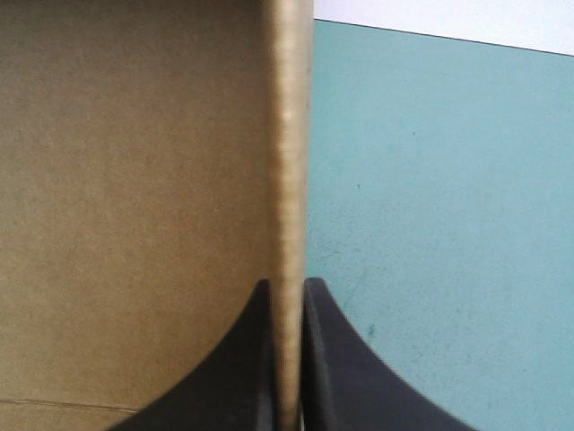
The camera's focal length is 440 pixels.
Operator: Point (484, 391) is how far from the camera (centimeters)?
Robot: 38.7 centimeters
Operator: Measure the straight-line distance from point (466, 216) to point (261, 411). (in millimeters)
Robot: 428 millimeters
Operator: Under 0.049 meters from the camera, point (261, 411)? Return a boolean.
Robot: false
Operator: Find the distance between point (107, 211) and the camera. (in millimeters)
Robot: 170 millimeters
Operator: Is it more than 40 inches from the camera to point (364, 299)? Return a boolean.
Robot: false
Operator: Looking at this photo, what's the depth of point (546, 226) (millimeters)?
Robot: 439 millimeters
